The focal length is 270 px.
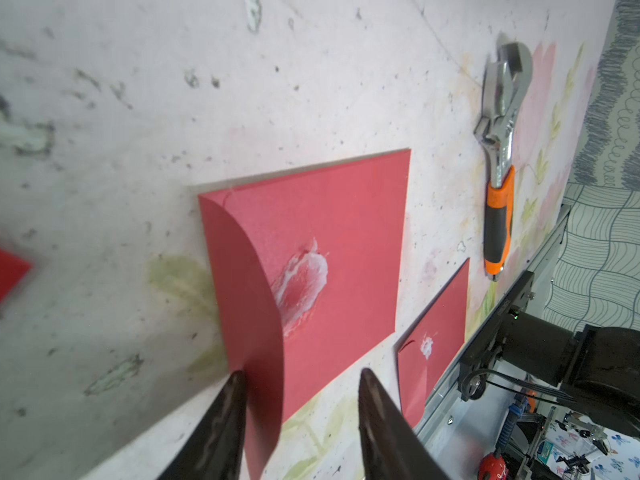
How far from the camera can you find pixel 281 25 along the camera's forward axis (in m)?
0.08

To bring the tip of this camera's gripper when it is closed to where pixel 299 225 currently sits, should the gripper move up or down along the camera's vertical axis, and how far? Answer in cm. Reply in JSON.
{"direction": "up", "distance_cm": 5.4}

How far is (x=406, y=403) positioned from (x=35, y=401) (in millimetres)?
238

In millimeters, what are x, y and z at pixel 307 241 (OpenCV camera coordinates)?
(-6, 0, 110)

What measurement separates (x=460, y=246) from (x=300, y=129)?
180 millimetres

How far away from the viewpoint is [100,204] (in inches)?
2.46

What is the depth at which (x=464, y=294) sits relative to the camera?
0.850ft

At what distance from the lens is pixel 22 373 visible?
0.201 ft

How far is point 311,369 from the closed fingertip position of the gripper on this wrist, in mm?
42

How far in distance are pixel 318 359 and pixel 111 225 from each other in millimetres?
107

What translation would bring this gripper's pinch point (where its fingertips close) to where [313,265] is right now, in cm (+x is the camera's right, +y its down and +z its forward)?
(0.3, -3.8, 2.0)

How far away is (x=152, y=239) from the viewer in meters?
0.07

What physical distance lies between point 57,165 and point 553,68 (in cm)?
36.5

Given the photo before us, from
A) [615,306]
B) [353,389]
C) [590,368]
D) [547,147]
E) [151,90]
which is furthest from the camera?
[615,306]

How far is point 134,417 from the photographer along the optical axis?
0.272 feet

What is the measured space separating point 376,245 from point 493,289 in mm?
253

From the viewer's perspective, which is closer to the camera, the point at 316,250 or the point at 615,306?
the point at 316,250

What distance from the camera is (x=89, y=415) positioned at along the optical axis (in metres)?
0.07

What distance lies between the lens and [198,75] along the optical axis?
6.9cm

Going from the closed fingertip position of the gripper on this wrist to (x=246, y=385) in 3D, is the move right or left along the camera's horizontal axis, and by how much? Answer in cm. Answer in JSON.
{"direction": "left", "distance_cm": 1.9}

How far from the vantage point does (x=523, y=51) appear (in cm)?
17.5

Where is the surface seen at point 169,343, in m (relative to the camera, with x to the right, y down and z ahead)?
(-0.048, 0.031, 0.084)

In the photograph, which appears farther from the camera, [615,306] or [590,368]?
[615,306]

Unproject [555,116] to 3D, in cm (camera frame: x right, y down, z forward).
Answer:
(25.1, -12.5, 30.4)

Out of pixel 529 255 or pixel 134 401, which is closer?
pixel 134 401

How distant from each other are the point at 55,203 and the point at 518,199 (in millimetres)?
359

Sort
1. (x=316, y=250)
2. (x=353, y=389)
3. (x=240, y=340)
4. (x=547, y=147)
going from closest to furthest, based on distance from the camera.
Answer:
(x=240, y=340) < (x=316, y=250) < (x=353, y=389) < (x=547, y=147)
